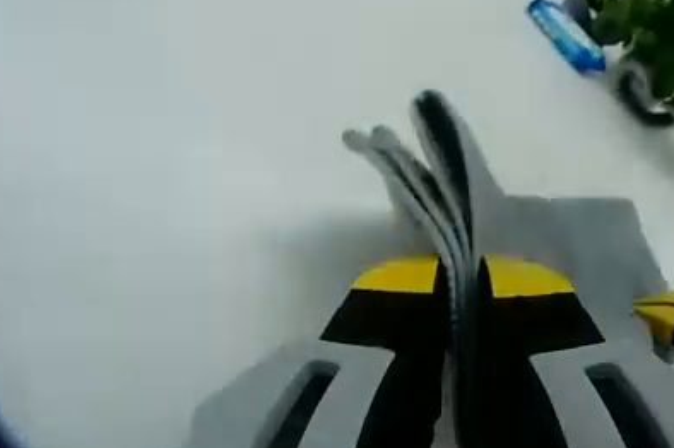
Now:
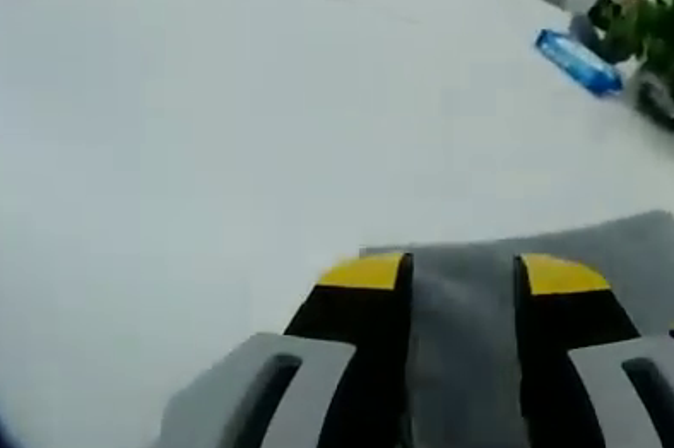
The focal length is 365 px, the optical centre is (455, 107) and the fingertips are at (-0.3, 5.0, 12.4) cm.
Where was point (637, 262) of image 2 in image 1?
[591, 241]
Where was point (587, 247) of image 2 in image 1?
[545, 216]
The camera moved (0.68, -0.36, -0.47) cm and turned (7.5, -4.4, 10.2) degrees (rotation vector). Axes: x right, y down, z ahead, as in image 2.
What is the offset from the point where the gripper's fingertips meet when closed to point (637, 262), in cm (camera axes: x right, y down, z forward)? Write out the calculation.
In image 1: (591, 241)
Lens distortion: too large to triangulate
Estimated depth ≈ 27.8 cm
Right of the camera ≈ 16.4 cm
Down from the camera ≈ 14.0 cm
From the fingertips = (right, down, depth) - fingertips = (16.4, 14.0, 27.8) - (-0.3, 5.0, 12.4) = (16.7, 9.0, 15.4) cm
Between the fingers? no
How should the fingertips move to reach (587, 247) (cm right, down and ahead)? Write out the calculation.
In image 1: (545, 216)
Lens distortion: too large to triangulate
Estimated depth ≈ 27.0 cm
Right of the camera ≈ 10.9 cm
Down from the camera ≈ 11.5 cm
From the fingertips = (right, down, depth) - fingertips = (10.9, 11.5, 27.0) - (-0.3, 5.0, 12.4) = (11.2, 6.5, 14.6) cm
Between the fingers? no
